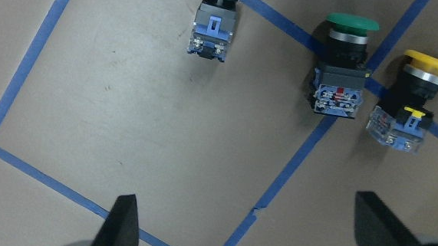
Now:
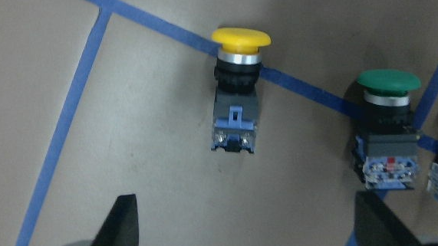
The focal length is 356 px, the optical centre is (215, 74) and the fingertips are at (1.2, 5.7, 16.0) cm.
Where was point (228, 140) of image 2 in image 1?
[204, 47]
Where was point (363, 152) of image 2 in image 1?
[318, 81]
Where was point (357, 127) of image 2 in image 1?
[318, 61]
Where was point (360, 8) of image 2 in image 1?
out of view
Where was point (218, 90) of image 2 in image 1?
[202, 1]
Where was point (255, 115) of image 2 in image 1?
[231, 30]
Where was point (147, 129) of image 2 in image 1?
[132, 30]
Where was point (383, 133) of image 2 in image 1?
[338, 66]
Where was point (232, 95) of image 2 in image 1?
[215, 6]
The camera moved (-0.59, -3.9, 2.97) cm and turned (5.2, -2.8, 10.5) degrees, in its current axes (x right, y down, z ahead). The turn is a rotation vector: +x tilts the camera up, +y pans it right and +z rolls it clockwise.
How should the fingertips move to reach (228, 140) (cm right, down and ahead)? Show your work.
Same point in image 1: (204, 47)
Lens distortion: small
With the camera's turn undone = (204, 47) rotated by (-5.2, 2.8, -10.5) degrees = (220, 80)
Parallax in y = 80 − 140 = -60 px
Pixels from centre = 80 − 74 = 6 px
Depth = (focal length × move down − pixels from centre × move ahead) ÷ parallax = (356 × (-3.9) − 6 × 2.97) ÷ (-60) = (-1388.4 − 17.82) ÷ (-60) = -1406.22 ÷ (-60) = 23.4 cm
Right of the camera = (x − centre x) × depth ÷ focal length = (228 − 215) × 23.4 ÷ 356 = 0.9 cm
Down from the camera = (y − centre y) × depth ÷ focal length = (140 − 74) × 23.4 ÷ 356 = 4.3 cm
From the fingertips = (right, down, depth) − fingertips = (0.9, 4.3, 23.4) − (1.2, 5.7, 16.0) = (-0.3, -1.4, 7.4) cm
If I closed now, would that point be between the fingertips? no
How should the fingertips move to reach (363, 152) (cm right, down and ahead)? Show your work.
Same point in image 1: (318, 81)
Lens distortion: small
With the camera's turn undone = (318, 81) rotated by (-5.2, 2.8, -10.5) degrees = (340, 93)
Parallax in y = 93 − 152 = -59 px
Pixels from centre = 93 − 74 = 19 px
Depth = (focal length × move down − pixels from centre × move ahead) ÷ parallax = (356 × (-3.9) − 19 × 2.97) ÷ (-59) = (-1388.4 − 56.43) ÷ (-59) = -1444.83 ÷ (-59) = 24.5 cm
Right of the camera = (x − centre x) × depth ÷ focal length = (363 − 215) × 24.5 ÷ 356 = 10.2 cm
Down from the camera = (y − centre y) × depth ÷ focal length = (152 − 74) × 24.5 ÷ 356 = 5.4 cm
From the fingertips = (right, down, depth) − fingertips = (10.2, 5.4, 24.5) − (1.2, 5.7, 16.0) = (9.0, -0.3, 8.5) cm
If I closed now, would that point be between the fingertips? no
